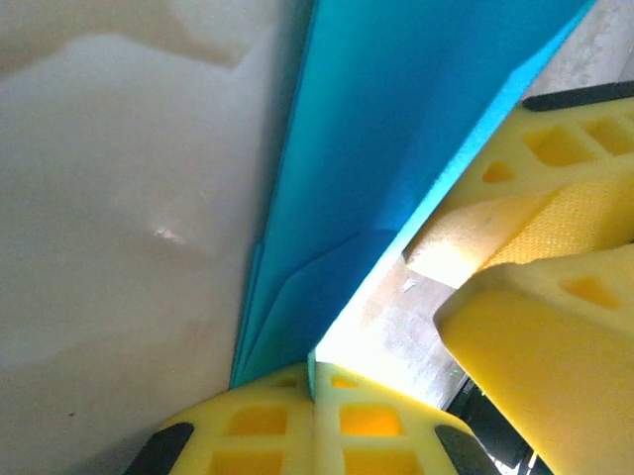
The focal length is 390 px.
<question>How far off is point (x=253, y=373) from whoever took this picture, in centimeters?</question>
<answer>7.7 centimeters</answer>
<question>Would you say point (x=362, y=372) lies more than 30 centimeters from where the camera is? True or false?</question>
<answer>false</answer>
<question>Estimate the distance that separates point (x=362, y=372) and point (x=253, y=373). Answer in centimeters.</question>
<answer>6.8 centimeters</answer>
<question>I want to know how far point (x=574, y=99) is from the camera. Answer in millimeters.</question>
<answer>80 millimeters</answer>
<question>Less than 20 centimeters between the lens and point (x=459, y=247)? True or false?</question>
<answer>true</answer>
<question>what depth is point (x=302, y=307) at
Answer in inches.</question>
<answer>2.7 inches</answer>
